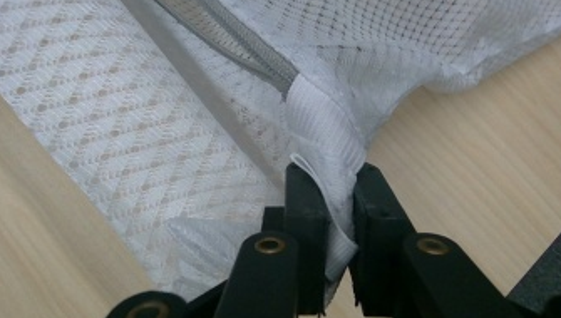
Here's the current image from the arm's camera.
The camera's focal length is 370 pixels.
Of the spot at 496,246 and the spot at 123,99, the lower depth value goes to the spot at 123,99.
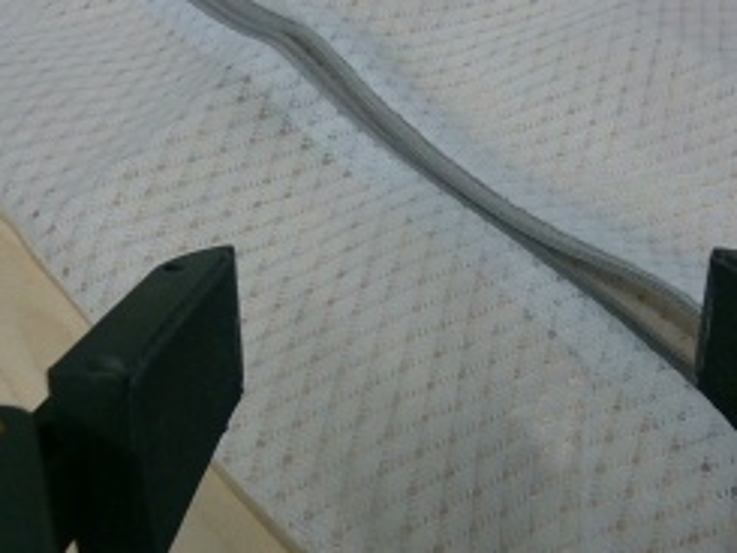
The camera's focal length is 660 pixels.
Of the spot at 500,49 and the spot at 332,350, the lower depth value goes to the spot at 332,350.
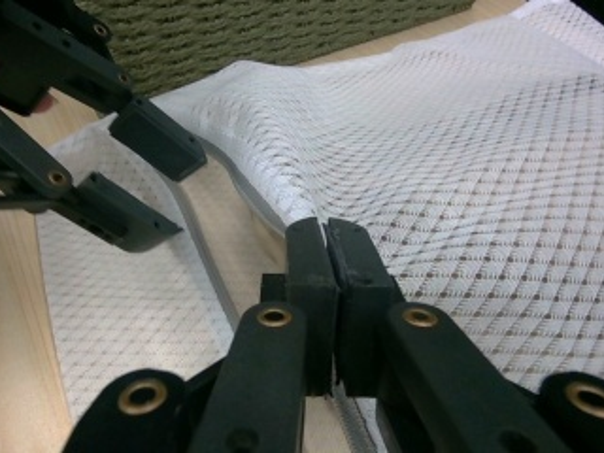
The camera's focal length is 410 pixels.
Of the spot at 212,284 and the basket at pixel 265,29, the lower depth value goes to the spot at 212,284.
